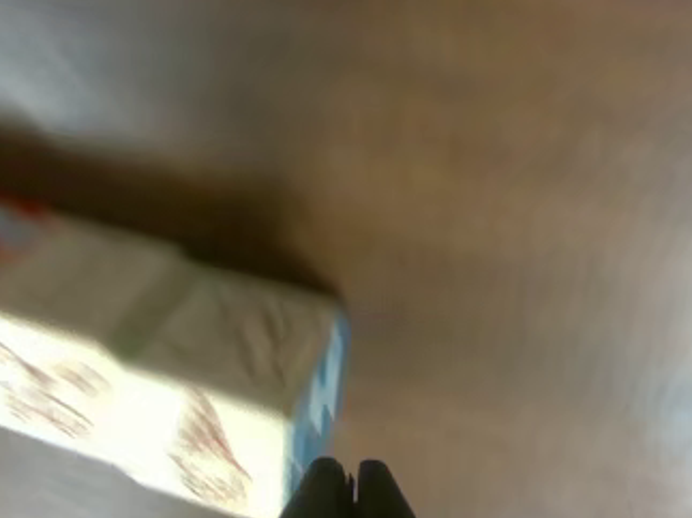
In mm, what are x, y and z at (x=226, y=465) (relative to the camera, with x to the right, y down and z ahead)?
(-19, 32, 109)

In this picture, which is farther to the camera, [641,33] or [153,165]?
[153,165]

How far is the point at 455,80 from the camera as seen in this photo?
9.9 centimetres

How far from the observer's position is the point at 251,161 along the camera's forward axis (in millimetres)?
116

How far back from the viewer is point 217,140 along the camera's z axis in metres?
0.12

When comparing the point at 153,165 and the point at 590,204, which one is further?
the point at 153,165

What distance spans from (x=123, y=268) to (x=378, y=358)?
1.92 inches

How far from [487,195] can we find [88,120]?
0.230 feet

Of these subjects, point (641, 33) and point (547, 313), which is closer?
point (641, 33)

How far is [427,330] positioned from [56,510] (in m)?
0.13

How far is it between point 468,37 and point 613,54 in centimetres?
1.9

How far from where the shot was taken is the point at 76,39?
0.373 ft

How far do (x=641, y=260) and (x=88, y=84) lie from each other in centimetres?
9.4

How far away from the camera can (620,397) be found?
0.389 ft

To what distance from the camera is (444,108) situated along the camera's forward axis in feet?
0.33

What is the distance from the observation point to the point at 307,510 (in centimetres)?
7.7

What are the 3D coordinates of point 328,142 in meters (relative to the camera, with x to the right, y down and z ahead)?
(-0.003, -0.019, 0.110)

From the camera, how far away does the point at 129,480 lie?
0.577ft

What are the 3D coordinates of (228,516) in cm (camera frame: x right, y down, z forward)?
(-2.9, 6.3, 17.1)

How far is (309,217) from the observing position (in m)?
0.12

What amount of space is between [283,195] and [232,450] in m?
0.04
